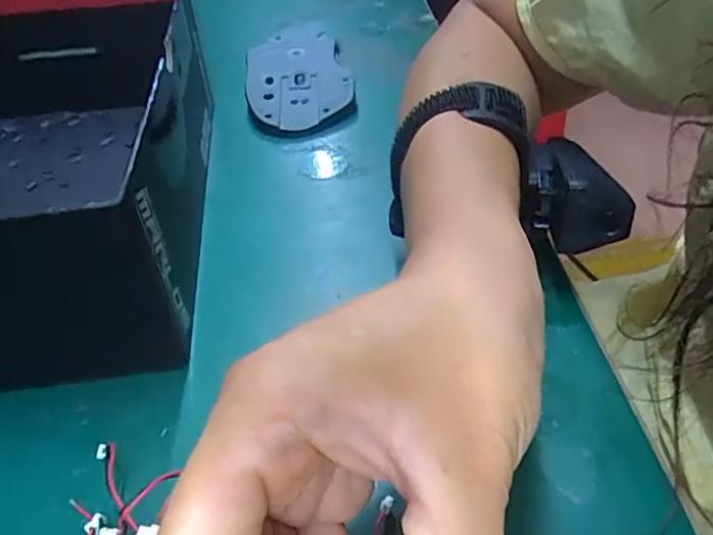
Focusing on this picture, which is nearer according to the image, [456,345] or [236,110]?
[456,345]

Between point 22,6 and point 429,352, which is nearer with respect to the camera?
point 429,352

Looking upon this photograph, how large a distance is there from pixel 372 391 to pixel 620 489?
12.3 cm

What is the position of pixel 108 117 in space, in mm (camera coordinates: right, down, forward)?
(-173, -104, 396)

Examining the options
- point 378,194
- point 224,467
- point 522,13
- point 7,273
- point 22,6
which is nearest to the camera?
point 224,467

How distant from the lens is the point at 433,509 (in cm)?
11.4

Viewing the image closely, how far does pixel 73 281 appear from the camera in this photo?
0.713 feet

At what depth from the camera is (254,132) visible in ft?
1.22

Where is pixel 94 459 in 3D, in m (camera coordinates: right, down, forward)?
(-0.099, 0.072, 0.214)

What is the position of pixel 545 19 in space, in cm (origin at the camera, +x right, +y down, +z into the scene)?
(8.5, -11.1, 25.5)

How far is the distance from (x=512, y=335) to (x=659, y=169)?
0.950ft

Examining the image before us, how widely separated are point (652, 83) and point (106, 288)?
0.24 meters

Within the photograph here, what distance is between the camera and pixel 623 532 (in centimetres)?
18.6

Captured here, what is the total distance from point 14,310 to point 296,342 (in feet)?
0.49

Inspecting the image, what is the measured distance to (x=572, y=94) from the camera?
30.2 cm

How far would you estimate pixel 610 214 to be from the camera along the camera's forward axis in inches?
9.33

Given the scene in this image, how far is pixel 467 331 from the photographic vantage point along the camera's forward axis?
0.13m

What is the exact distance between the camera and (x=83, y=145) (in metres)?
0.37

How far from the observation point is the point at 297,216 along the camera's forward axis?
31.6 cm

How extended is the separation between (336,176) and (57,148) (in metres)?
0.18

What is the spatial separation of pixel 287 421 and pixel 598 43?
0.699 feet

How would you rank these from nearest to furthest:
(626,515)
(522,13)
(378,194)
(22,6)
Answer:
(626,515), (522,13), (378,194), (22,6)
